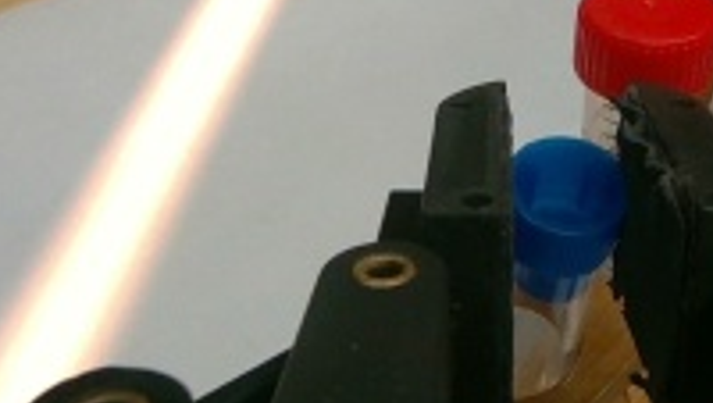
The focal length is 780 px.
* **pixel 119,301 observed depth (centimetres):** 24.7
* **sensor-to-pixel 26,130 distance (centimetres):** 30.0
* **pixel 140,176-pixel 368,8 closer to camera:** pixel 140,176
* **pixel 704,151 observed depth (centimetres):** 7.7
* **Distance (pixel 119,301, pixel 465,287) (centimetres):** 18.9
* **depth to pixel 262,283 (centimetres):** 24.5
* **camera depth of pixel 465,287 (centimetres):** 7.7
